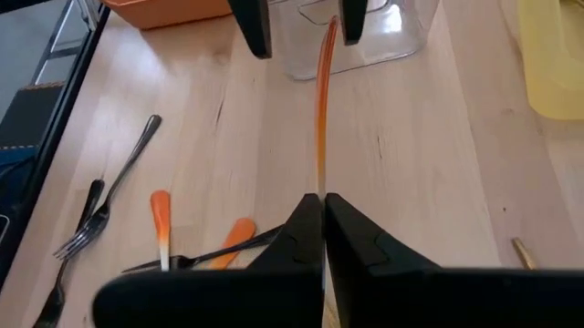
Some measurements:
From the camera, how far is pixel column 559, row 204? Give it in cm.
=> 20.7
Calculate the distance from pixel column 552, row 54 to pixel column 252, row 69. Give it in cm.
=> 26.1
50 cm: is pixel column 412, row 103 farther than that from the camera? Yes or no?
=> no
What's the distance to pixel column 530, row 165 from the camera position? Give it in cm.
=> 22.1
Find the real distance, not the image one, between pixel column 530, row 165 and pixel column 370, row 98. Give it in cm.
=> 13.6
